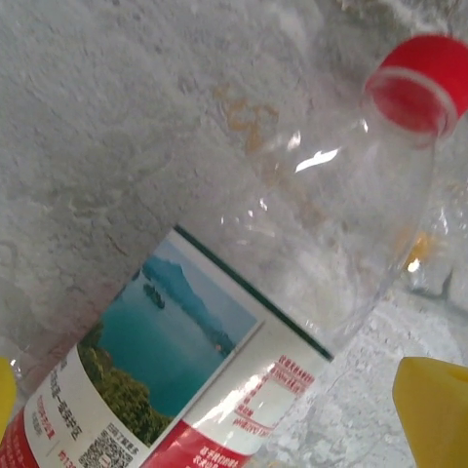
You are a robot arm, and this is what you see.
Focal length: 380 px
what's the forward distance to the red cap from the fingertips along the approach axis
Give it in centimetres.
6

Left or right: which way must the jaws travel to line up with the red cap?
right

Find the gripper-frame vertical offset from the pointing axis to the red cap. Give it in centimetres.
7 up

